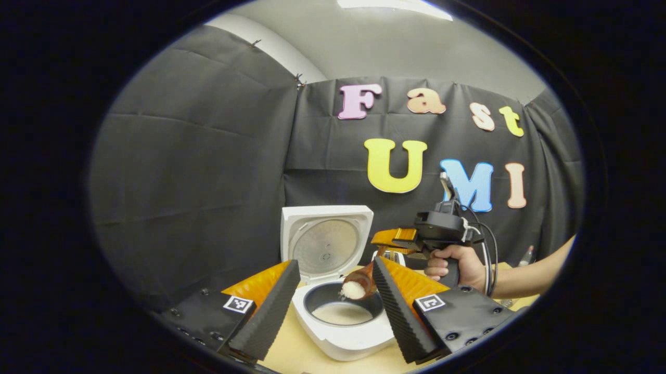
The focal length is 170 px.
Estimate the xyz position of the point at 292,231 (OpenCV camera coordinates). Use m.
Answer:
(-0.090, 0.105, 0.342)

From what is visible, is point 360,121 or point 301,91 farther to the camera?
point 301,91

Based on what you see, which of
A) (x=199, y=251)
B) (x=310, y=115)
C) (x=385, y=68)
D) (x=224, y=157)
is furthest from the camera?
(x=385, y=68)

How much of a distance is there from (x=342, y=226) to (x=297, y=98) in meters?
1.208

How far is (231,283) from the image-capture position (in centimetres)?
60.3

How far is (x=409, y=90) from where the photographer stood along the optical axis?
0.884 m

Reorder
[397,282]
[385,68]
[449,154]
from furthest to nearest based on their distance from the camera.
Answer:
[385,68] > [449,154] > [397,282]

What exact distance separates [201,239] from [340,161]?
884mm

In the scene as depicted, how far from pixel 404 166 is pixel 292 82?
3.678ft

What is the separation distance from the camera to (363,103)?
98.7 centimetres

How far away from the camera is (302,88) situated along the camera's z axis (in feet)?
3.757

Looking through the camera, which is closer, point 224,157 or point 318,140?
point 224,157

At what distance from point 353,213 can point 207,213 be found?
2.046 feet

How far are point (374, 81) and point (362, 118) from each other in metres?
0.418

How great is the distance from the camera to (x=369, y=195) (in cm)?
91.4

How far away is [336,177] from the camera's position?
0.967 metres

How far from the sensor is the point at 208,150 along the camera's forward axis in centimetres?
56.6

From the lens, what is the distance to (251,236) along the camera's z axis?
0.780 m

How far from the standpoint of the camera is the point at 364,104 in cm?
98.6

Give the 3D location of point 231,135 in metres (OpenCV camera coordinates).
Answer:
(-0.505, -0.302, 0.672)

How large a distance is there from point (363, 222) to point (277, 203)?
2.205ft

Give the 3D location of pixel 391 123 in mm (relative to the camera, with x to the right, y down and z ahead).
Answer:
(357, -461, 921)
